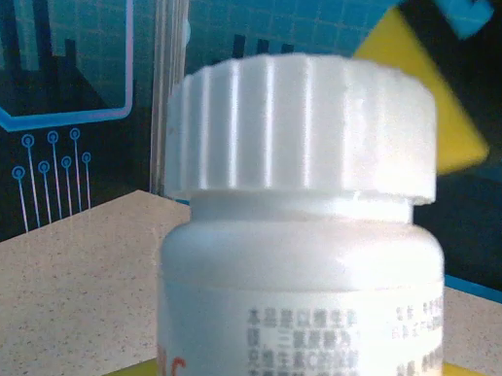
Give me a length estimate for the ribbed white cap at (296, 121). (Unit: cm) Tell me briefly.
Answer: A ruler laid along the ribbed white cap at (296, 121) would read about 4.4 cm.
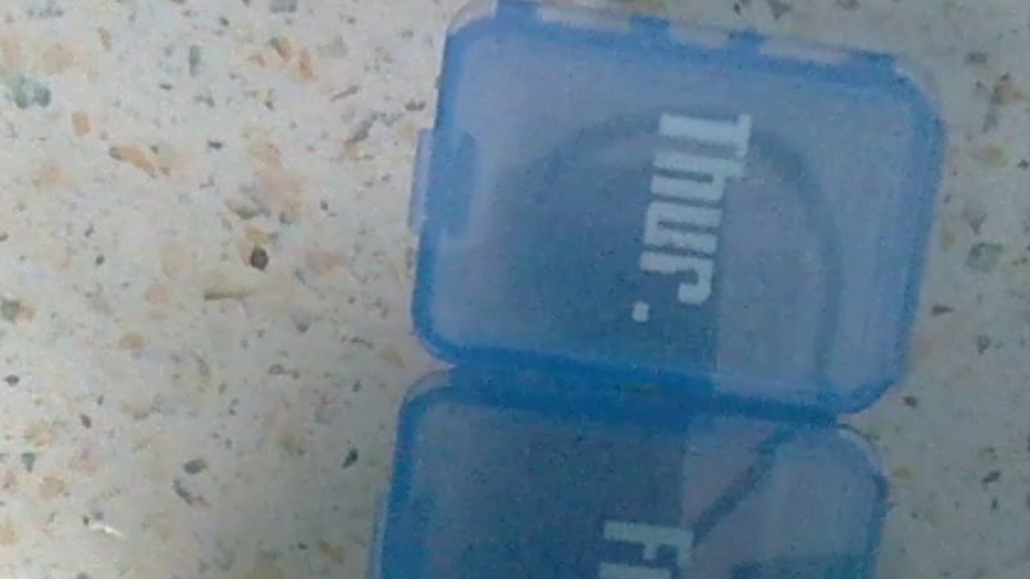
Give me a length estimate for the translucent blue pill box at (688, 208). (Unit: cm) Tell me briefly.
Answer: A ruler laid along the translucent blue pill box at (688, 208) would read about 4.1 cm.
